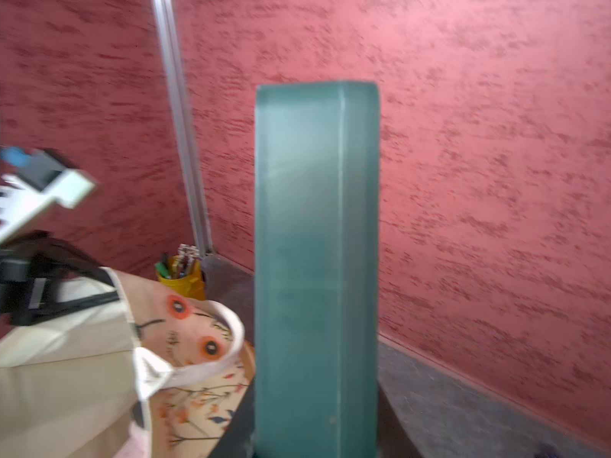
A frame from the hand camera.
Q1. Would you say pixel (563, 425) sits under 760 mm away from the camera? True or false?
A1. true

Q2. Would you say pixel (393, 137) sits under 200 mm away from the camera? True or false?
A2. false

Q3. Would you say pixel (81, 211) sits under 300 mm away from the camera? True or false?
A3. false

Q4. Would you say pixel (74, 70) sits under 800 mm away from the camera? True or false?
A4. true

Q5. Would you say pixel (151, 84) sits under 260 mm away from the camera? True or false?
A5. false

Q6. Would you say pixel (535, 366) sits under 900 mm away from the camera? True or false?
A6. true

